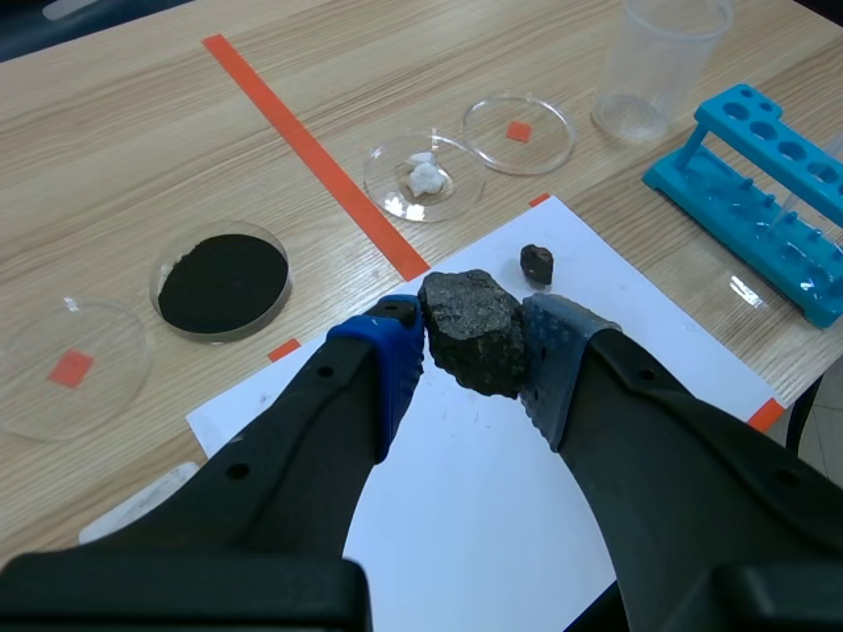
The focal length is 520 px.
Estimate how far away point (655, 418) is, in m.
0.086
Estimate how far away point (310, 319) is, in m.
0.323
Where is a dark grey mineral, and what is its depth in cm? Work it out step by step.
Pixel: (472, 317)
Edges: (430, 339), (523, 331)
Apparent size = √((523 - 430)² + (339 - 331)²) = 93 px
Physical size ≈ 2.3 cm
Distance = focal length · physical size / apparent size = 520 · 2.3 / 93 = 12.9 cm
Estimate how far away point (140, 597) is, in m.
0.048
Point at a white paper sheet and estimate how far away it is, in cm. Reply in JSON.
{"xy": [460, 487], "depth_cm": 27.7}
